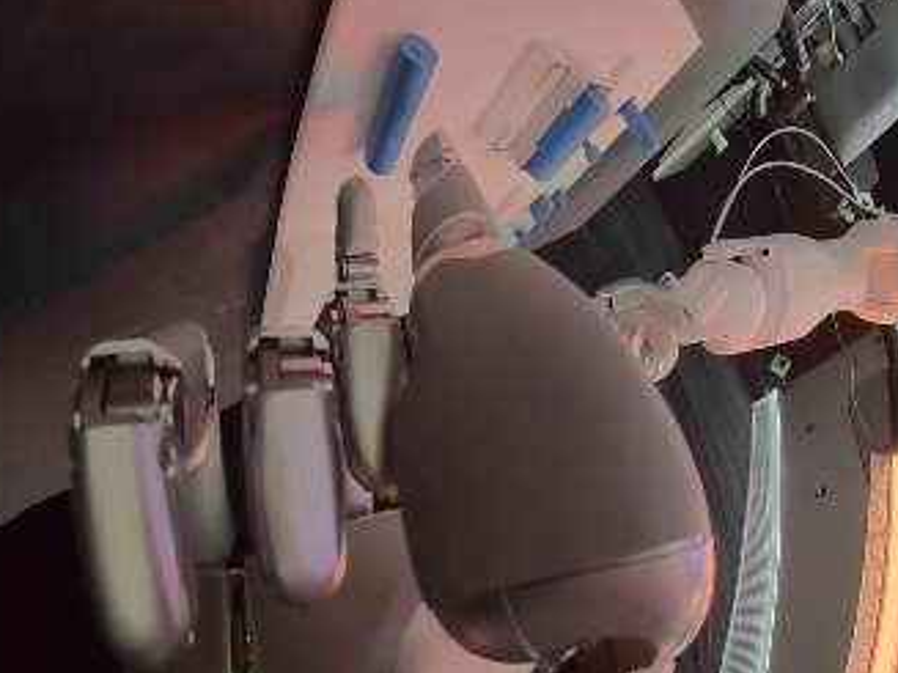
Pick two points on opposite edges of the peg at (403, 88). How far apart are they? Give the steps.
Real size ≈ 4.9 cm
Endpoints: (372, 172), (422, 38)
Apparent size = √((422 - 372)² + (172 - 38)²) = 143 px
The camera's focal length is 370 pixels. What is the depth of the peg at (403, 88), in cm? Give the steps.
Distance from the camera = focal length · real size / apparent size = 370 · 4.9 / 143 = 12.7 cm
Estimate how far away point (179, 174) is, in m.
0.108
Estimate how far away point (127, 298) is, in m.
0.132
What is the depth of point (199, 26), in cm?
7.6
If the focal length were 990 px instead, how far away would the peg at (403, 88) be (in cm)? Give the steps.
Distance from the camera = focal length · real size / apparent size = 990 · 4.9 / 143 = 33.9 cm
